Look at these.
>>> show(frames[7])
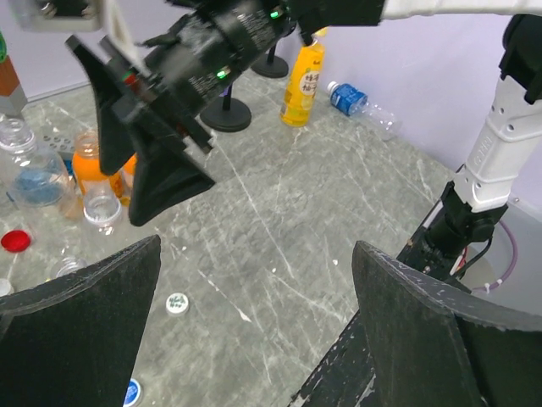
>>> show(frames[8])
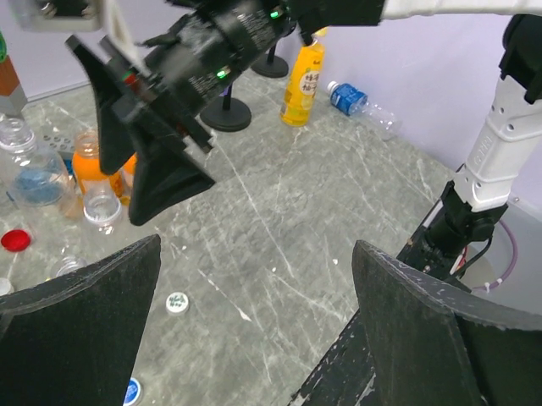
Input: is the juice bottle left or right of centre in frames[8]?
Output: left
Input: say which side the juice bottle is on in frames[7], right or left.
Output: left
